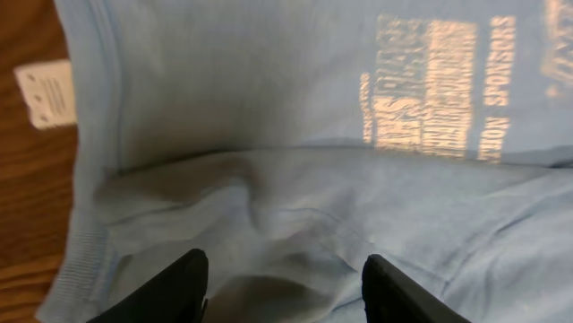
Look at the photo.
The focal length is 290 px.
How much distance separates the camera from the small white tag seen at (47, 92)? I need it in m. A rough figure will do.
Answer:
roughly 0.13 m
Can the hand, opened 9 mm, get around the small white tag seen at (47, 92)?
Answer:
no
